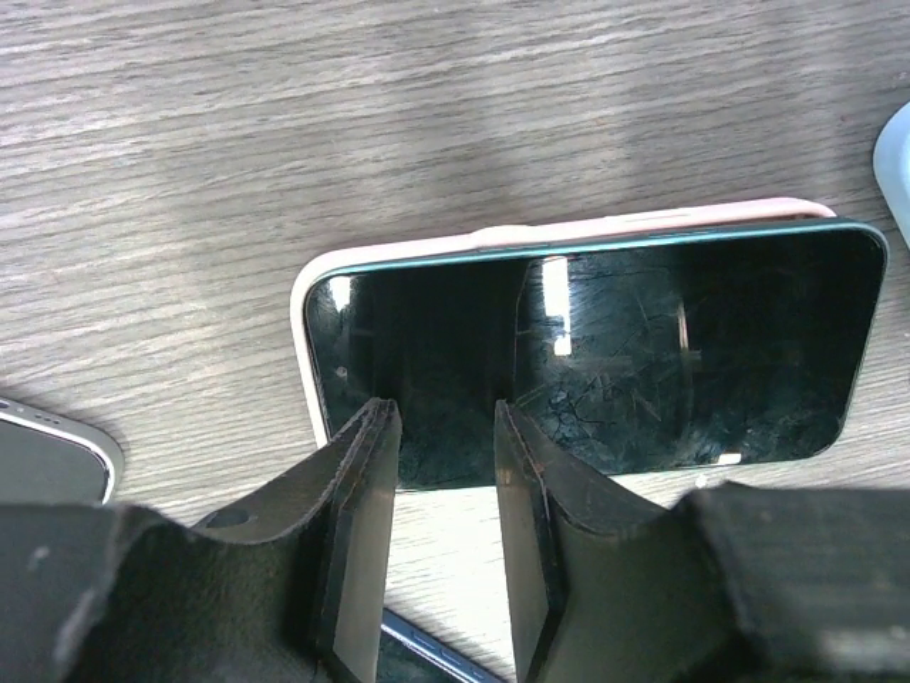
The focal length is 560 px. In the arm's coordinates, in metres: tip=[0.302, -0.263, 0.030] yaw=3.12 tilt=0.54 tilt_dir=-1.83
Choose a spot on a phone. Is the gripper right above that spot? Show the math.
Phone: at (59, 458)
Going straight down, the gripper lands at: (441, 405)
Gap right in the image ≈ -0.105 m
Gap up in the image ≈ -0.013 m
Image right, in the arm's axes = (cos(yaw), sin(yaw)) = (cos(3.12), sin(3.12)) = (-1.000, 0.022)
Image up, in the arm's axes = (-sin(yaw), cos(yaw)) = (-0.022, -1.000)
Move = gap right × image right + gap up × image up = -0.105 × (-1.000, 0.022) + (-0.013) × (-0.022, -1.000) = (0.105, 0.011) m
New position = tip + move = (0.302, -0.263) + (0.105, 0.011) = (0.407, -0.252) m
Length of the move = √(0.105² + 0.011²) = 0.106 m
Lined up (within 0.02 m)? 0.106 ≥ 0.02, so no
